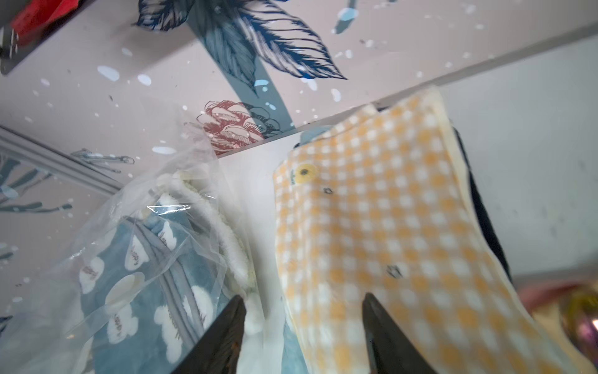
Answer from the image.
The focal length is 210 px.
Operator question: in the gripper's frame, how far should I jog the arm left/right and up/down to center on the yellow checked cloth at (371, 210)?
right by 82 mm, then down by 46 mm
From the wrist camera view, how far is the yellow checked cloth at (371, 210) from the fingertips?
~172 mm
